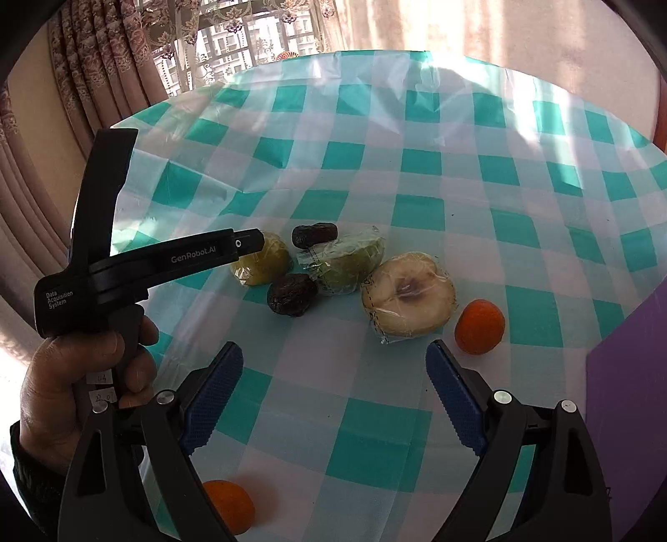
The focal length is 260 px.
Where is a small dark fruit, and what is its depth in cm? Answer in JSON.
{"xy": [292, 292], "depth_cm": 18.5}
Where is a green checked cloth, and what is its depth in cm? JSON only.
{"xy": [478, 166], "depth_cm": 29.0}
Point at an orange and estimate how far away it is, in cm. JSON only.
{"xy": [480, 326], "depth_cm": 13.7}
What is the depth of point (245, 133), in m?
0.346
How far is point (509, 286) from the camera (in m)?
0.185
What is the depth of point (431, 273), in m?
0.164
